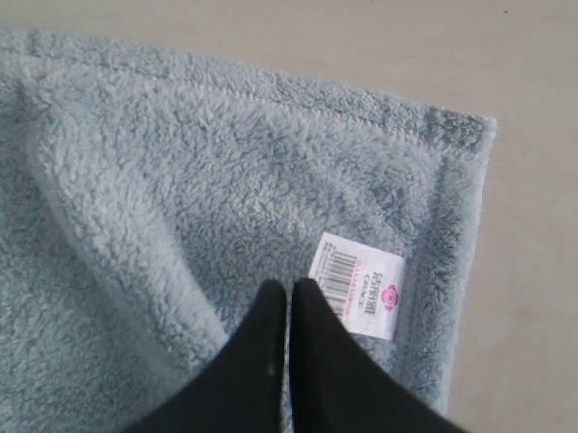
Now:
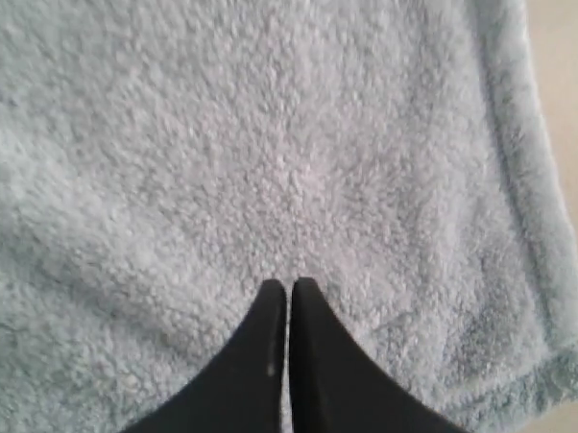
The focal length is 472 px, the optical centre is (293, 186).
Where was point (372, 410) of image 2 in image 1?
on the gripper
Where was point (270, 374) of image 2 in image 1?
on the gripper
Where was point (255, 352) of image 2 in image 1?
on the gripper
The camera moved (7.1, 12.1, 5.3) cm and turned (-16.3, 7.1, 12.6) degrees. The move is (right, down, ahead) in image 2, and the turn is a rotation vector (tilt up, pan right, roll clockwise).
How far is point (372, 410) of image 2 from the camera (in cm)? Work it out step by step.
Match in image 1: it moves with the camera, so can't triangulate
Depth by eye ≈ 6.5 cm
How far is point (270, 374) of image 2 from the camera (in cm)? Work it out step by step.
Match in image 1: it moves with the camera, so can't triangulate
Depth by eye ≈ 7.5 cm
